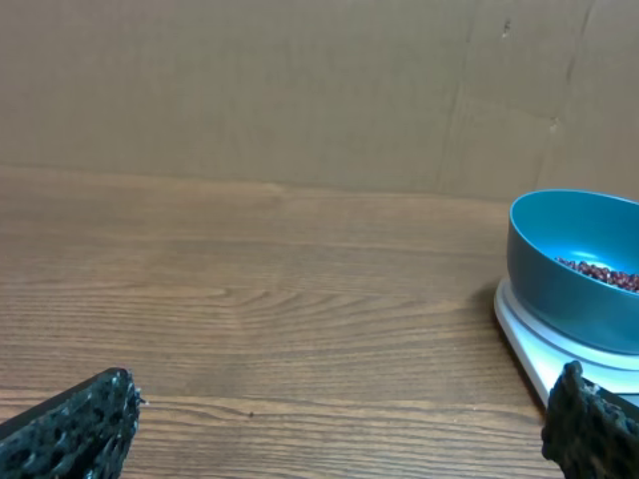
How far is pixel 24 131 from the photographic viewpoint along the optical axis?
599 mm

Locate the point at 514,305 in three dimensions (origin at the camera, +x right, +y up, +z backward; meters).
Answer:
(0.160, -0.054, -0.344)

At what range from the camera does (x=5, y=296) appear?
382 millimetres

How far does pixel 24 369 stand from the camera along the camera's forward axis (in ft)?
1.029

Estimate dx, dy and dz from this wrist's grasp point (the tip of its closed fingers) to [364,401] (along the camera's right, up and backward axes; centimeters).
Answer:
(2.6, -7.9, -20.5)

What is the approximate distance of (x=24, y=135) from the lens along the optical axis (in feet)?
1.975

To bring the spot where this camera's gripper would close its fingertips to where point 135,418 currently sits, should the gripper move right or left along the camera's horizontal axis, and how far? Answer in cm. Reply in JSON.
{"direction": "left", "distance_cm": 4.7}

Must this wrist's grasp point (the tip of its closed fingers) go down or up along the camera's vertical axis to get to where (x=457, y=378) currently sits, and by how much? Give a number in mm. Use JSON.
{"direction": "down", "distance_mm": 71}

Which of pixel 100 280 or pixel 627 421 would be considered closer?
pixel 627 421

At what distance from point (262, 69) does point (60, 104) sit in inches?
10.52

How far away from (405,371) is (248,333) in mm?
129

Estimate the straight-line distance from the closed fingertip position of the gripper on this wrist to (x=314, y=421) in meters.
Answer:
0.208

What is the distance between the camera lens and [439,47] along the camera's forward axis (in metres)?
0.532

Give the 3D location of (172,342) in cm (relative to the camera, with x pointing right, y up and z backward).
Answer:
(-11.3, -8.0, -34.2)

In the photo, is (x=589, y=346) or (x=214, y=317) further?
(x=214, y=317)

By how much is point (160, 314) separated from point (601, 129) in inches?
23.73

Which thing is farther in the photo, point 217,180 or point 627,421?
point 217,180

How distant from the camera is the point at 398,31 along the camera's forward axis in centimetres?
52.6

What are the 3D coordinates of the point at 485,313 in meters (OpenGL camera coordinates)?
(0.154, -0.068, -0.390)

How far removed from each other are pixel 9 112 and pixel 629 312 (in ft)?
2.340

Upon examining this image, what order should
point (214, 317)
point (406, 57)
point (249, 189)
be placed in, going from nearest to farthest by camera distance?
point (214, 317)
point (406, 57)
point (249, 189)

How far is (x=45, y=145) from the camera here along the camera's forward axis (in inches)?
23.96

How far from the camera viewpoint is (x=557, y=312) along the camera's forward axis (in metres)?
0.296

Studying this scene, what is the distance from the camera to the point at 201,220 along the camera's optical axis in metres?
0.517

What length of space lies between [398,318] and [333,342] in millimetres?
66

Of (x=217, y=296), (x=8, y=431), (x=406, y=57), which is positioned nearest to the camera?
(x=8, y=431)

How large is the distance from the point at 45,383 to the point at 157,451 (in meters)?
0.101
